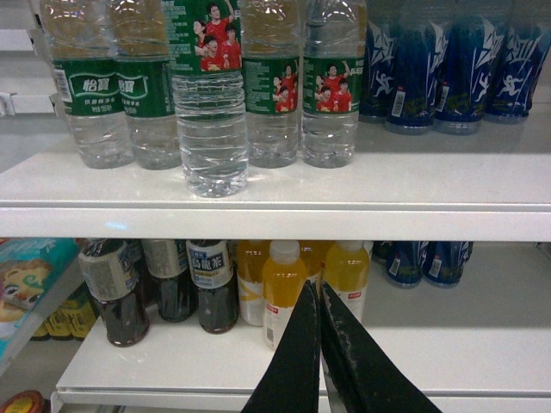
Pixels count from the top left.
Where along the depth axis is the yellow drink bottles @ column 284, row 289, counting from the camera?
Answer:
Approximately 45.9cm.
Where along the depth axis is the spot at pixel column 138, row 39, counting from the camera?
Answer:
Approximately 32.5cm.
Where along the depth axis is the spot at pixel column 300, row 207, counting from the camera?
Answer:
Approximately 32.3cm.
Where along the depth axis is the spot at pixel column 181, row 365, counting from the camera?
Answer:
Approximately 50.9cm.
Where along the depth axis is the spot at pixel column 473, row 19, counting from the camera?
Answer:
Approximately 43.6cm.
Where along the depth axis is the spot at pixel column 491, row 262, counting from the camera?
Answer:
Approximately 70.9cm.
